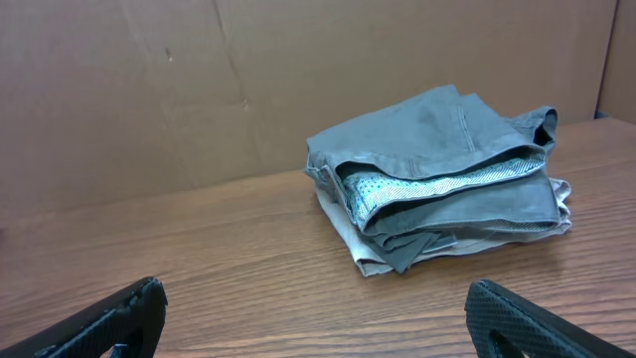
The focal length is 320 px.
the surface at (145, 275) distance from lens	17in.
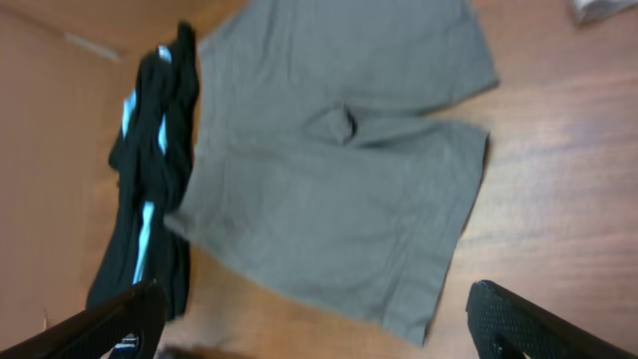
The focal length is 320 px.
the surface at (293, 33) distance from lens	23in.
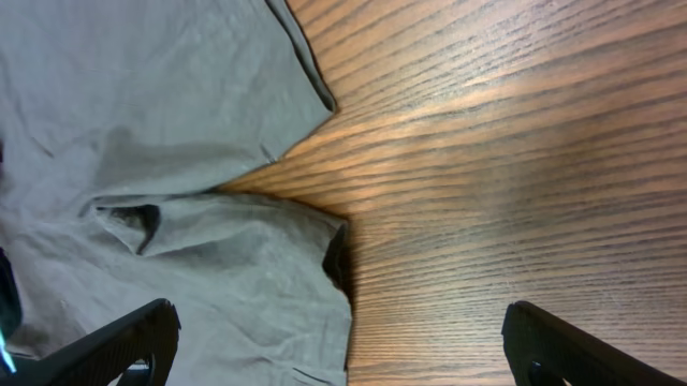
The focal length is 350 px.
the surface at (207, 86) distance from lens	10in.
